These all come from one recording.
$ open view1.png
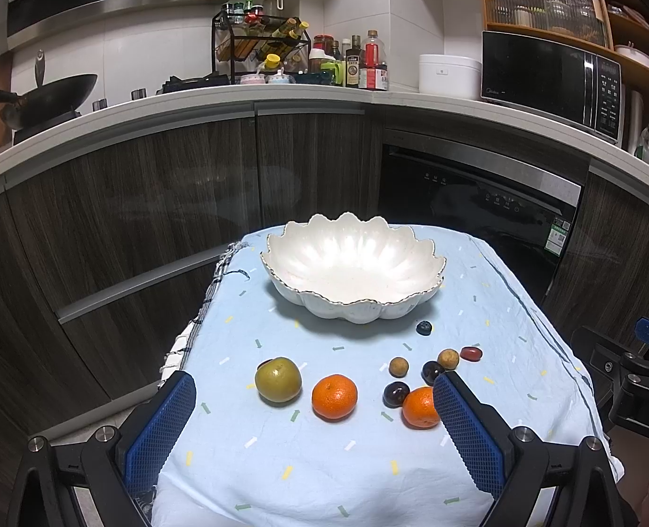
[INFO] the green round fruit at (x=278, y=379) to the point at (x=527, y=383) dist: 315 mm.
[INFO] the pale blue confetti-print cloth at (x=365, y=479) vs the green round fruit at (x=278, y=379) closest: The pale blue confetti-print cloth.
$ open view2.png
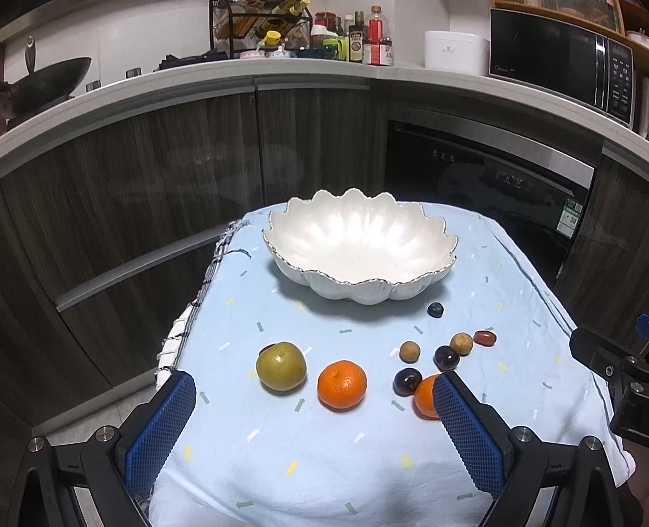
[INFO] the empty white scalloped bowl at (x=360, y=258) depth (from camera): 459 mm.
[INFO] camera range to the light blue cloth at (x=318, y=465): 202 mm.
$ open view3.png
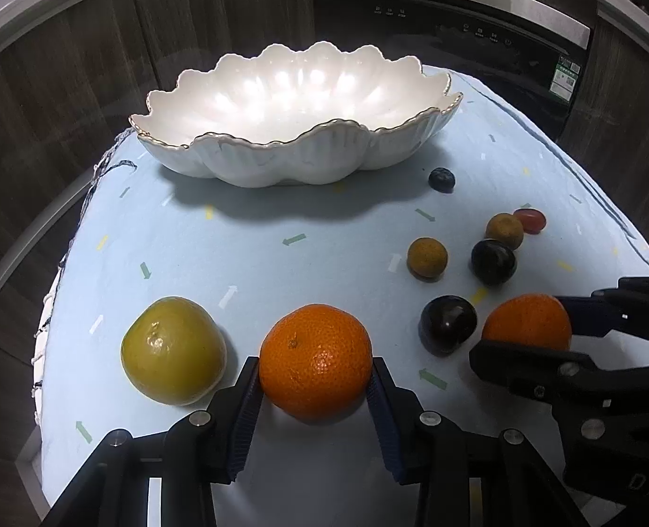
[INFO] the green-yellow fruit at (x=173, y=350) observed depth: 95 mm.
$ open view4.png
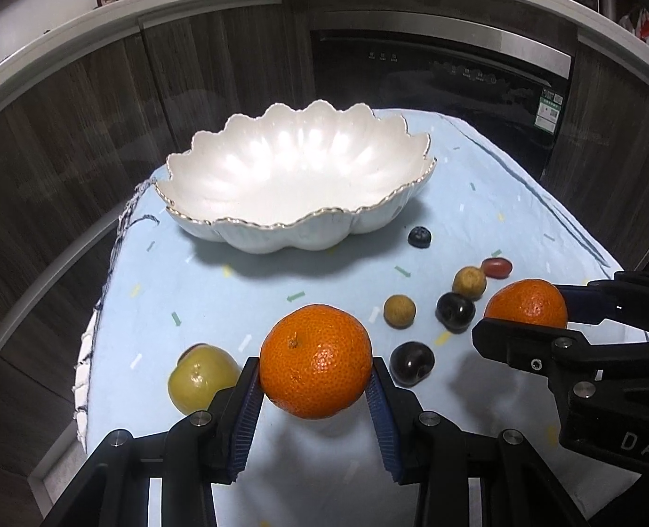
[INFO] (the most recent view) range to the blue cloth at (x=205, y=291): 236 mm.
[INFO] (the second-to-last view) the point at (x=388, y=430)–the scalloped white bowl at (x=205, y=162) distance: 160 mm.
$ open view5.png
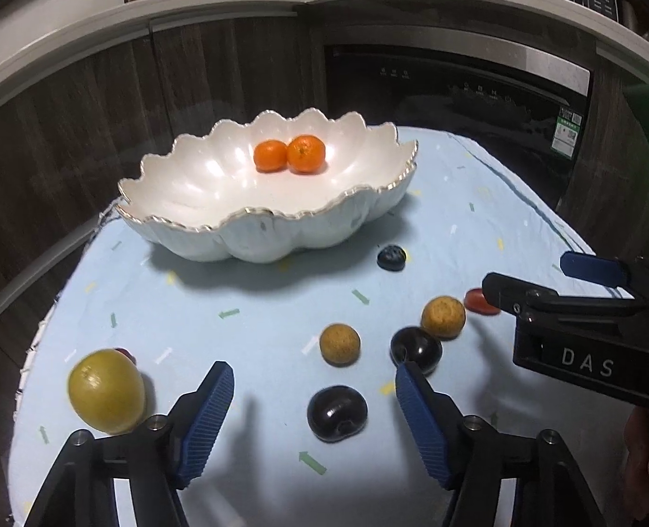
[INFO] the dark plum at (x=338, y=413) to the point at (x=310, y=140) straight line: 290 mm.
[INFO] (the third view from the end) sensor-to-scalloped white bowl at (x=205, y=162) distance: 151 mm.
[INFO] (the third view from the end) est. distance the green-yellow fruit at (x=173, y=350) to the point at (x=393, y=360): 99 mm.
